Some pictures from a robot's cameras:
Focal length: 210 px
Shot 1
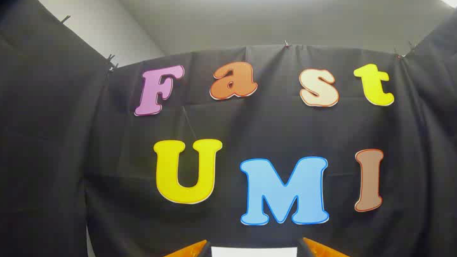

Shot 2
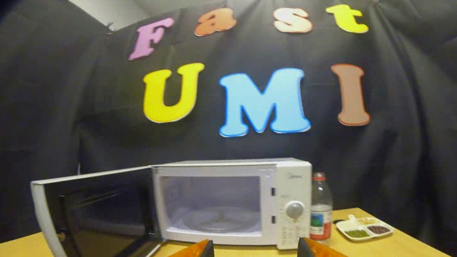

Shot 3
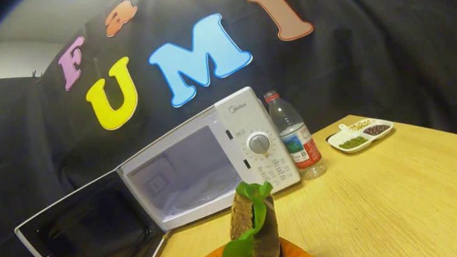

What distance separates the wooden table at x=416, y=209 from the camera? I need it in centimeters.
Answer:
Approx. 15.7 cm
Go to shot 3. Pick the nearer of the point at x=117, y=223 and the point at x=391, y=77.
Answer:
The point at x=117, y=223
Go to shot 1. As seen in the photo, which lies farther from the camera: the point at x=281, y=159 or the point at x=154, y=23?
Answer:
The point at x=154, y=23
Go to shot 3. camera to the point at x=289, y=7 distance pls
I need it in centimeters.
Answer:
Approx. 63.0 cm
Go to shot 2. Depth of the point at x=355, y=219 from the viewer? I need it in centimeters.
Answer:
Approx. 47.9 cm
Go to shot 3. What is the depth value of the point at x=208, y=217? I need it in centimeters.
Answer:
Approx. 46.7 cm
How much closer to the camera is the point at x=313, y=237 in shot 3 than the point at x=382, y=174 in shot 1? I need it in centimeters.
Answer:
43.2 cm
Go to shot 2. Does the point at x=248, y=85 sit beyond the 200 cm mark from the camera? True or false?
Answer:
False
